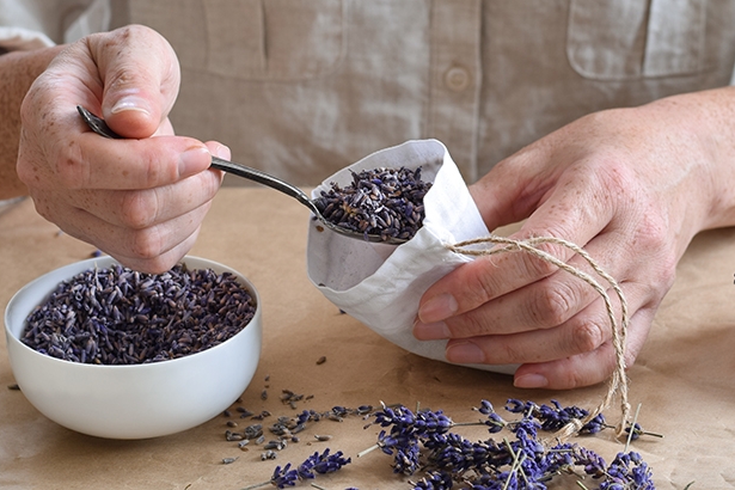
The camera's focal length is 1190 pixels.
### Is the metal spoon located at (253, 177) less than 100 centimetres from the camera?
Yes

### So is the white ceramic bowl located at (130, 384) further from the camera than 30 centimetres, would you say?
Yes

### Which has the larger distance to the camera, the surface at (722, 112) or the surface at (482, 366)?
The surface at (722, 112)

### How far from the camera would you say the bowl of dried lavender buds located at (133, 344) is in cm? Roughly is fine. Don't use digits.
Fifty-nine centimetres

### From where this photo was taken, how far away is the surface at (378, 216) in cm? Roughly is fine. Don't use digits.
Sixty centimetres

